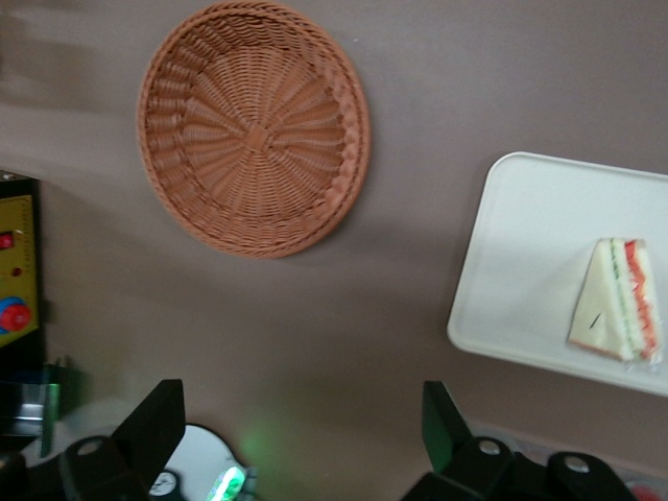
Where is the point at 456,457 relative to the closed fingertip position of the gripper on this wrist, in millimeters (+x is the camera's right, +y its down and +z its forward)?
(42, -2, -63)

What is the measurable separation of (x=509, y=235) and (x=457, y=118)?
0.157 metres

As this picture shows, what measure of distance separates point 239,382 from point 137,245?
265 millimetres

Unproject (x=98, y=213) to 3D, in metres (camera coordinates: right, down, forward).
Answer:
(-0.360, -0.064, 0.609)

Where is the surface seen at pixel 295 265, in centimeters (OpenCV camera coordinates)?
(-5.7, 1.4, 57.0)

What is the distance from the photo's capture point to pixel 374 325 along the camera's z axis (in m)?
0.572

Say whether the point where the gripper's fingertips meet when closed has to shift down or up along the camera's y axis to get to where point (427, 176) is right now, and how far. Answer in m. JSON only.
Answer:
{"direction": "up", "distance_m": 0.150}

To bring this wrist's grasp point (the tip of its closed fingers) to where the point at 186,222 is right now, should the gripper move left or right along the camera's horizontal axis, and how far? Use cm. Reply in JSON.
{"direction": "left", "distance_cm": 18.3}

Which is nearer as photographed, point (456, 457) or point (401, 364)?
point (456, 457)

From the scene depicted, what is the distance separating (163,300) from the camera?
0.630 meters

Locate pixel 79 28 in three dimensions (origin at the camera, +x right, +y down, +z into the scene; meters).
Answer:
(-0.340, -0.301, 0.533)

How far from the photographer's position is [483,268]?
1.703 ft

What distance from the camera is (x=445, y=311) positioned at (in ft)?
1.793

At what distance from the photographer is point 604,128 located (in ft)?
1.478

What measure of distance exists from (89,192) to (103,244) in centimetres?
8.1

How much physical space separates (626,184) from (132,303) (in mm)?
702

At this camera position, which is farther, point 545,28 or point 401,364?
point 401,364

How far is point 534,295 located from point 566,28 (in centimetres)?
30.7

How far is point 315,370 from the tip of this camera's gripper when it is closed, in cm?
46.4

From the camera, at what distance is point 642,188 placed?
0.458 m

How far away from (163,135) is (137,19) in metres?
0.152

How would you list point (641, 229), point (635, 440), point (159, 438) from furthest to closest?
point (635, 440)
point (641, 229)
point (159, 438)

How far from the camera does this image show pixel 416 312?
554mm

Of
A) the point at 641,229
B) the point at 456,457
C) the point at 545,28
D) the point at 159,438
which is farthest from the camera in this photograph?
the point at 641,229

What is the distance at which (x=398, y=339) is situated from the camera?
57.1cm

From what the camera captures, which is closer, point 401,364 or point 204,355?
point 401,364

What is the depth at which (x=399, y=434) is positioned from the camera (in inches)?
24.22
